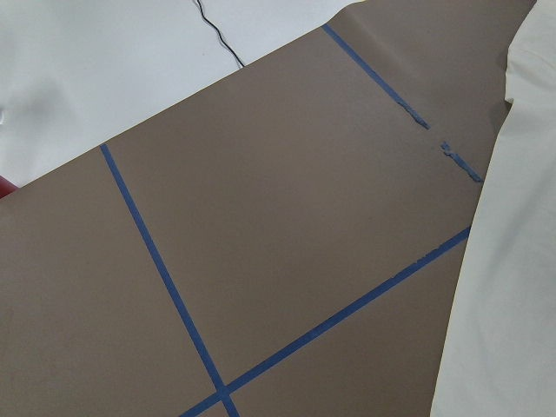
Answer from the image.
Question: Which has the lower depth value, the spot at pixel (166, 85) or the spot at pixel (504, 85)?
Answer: The spot at pixel (504, 85)

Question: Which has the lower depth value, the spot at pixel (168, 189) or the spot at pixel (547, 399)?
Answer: The spot at pixel (547, 399)

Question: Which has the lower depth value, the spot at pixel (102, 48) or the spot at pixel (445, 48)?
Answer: The spot at pixel (445, 48)

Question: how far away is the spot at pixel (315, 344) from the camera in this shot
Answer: About 0.455 metres

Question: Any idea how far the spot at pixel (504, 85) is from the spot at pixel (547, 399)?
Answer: About 0.409 metres

